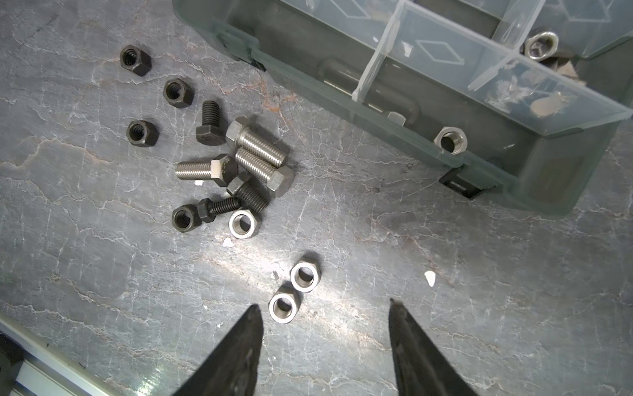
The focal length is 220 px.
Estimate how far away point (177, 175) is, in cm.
19.6
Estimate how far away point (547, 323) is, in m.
0.179
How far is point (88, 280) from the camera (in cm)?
21.6
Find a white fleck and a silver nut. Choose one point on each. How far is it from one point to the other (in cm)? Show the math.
White fleck: pixel (429, 274), depth ≈ 18.8 cm
Silver nut: pixel (240, 231), depth ≈ 19.6 cm
Gap across the image ≈ 16.5 cm
Depth gap = 19.6 - 18.8 = 0.8 cm
Total distance = √(gap across the image² + depth gap²) = √(16.5² + 0.8²) = 16.5 cm
